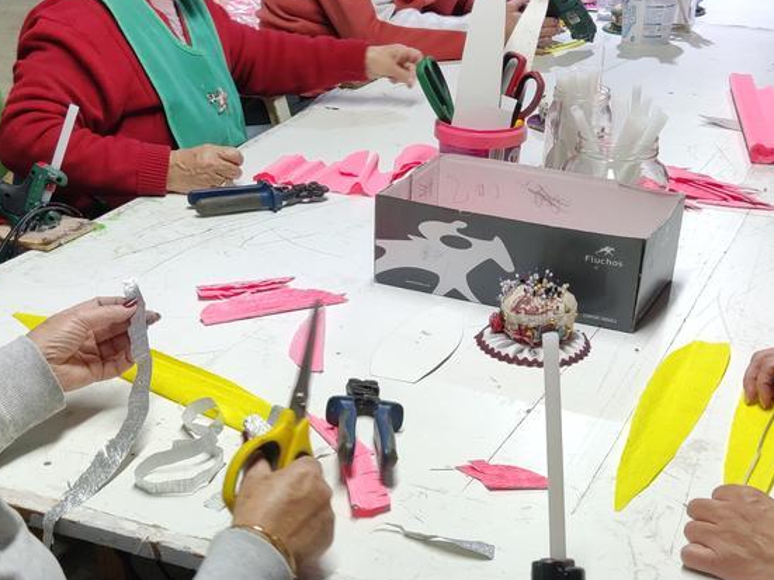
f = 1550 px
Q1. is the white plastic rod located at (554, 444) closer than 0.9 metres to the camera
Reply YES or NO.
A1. NO

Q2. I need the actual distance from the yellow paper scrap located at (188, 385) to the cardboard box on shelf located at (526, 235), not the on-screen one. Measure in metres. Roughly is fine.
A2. approx 0.4 metres

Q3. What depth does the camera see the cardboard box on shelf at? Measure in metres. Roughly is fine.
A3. Somewhere near 1.8 metres.

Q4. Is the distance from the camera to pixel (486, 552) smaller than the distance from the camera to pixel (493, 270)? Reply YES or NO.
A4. YES

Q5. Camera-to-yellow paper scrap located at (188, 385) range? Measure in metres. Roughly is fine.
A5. It's roughly 1.7 metres from the lens.

